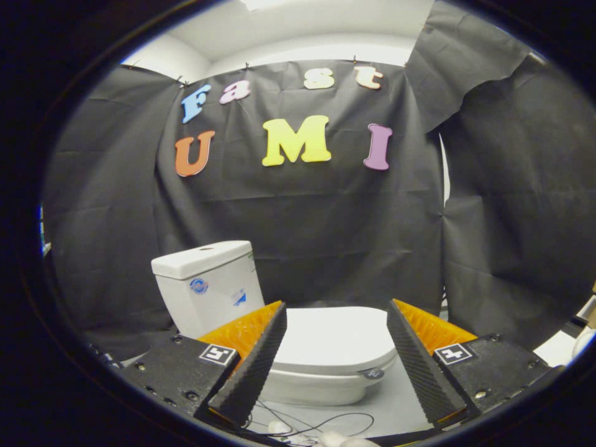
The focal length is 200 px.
Question: The black cloth wall at 340,236 from the white toilet at 309,365, distance (centimetres)? Digits only.
Answer: 84.9

Question: Tell me: the black cloth wall at 340,236 or the white toilet at 309,365, which is nearer the camera?
Answer: white toilet

Question: What's the z-distance of pixel 272,119 from the camera (centimetres)? Digits only.
Answer: 103.3

Question: what depth is pixel 280,156 at
[centimetres] Digits only.
Answer: 106.2

